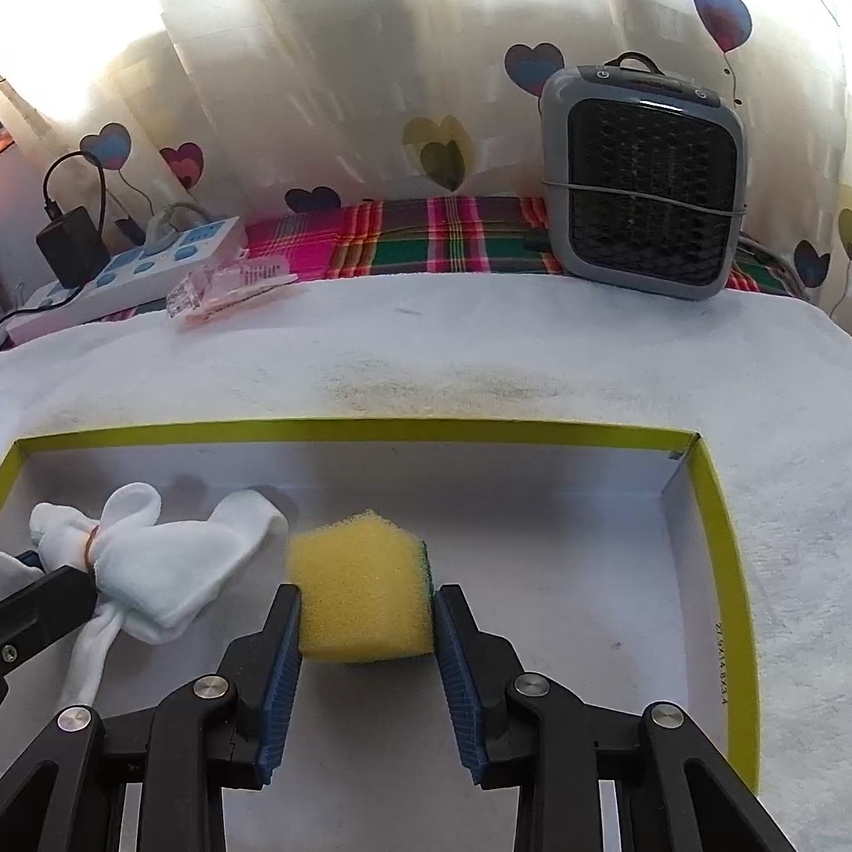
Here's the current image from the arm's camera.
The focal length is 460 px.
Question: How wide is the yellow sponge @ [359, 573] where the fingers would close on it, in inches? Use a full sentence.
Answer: To fit around the yellow sponge @ [359, 573], the fingers should spread 1.2 inches.

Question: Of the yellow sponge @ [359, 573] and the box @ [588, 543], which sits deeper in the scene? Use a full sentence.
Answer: Between the yellow sponge @ [359, 573] and the box @ [588, 543], the one lying at greater depth is the box.

